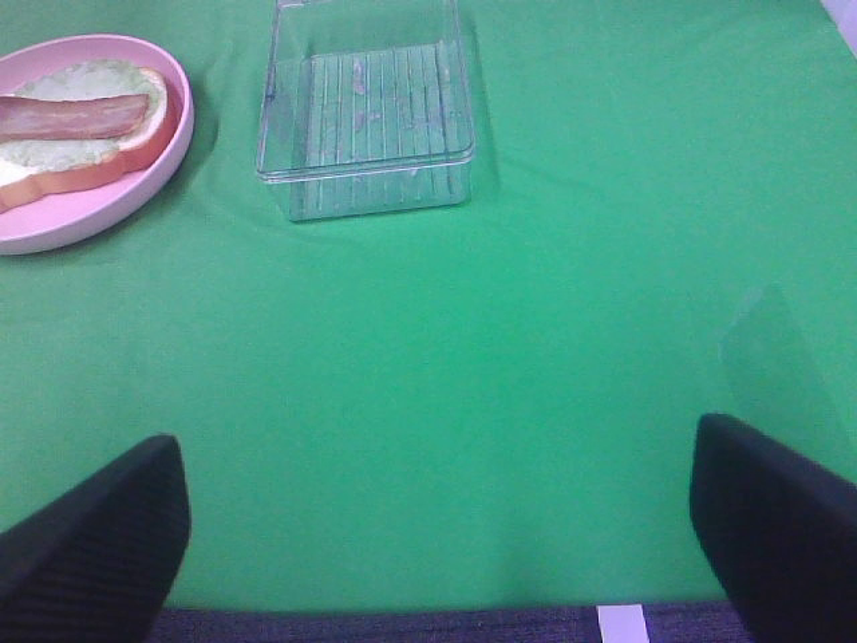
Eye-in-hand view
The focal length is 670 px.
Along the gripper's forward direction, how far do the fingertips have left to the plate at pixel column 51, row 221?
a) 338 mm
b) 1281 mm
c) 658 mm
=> a) 338 mm
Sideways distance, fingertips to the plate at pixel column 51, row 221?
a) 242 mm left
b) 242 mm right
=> a) 242 mm left
